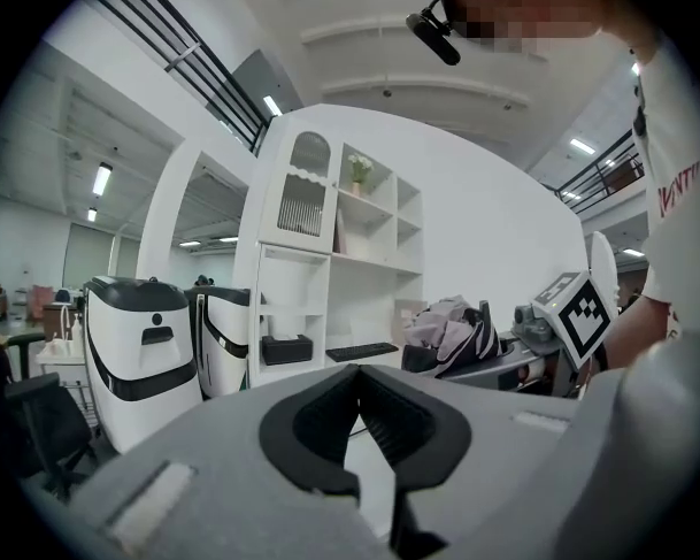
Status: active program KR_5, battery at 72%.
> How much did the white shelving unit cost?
I can't tell its price from the photo.
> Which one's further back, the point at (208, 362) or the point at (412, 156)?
The point at (412, 156).
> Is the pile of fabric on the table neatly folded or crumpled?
It is crumpled in a loose heap.
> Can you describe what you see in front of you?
I see an indoor space with a white shelving unit against a wall, two white-and-black machines to its left, a heap of fabric on a table, a cube with a black-and-white marker pattern, and part of a person on the right, with black gripper fingers in the foreground.
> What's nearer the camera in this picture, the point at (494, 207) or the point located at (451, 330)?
The point located at (451, 330).
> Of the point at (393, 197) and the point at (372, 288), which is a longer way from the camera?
The point at (372, 288).
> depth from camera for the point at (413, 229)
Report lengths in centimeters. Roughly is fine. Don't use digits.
One hundred sixteen centimetres.
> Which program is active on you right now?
The active program is KR_5.
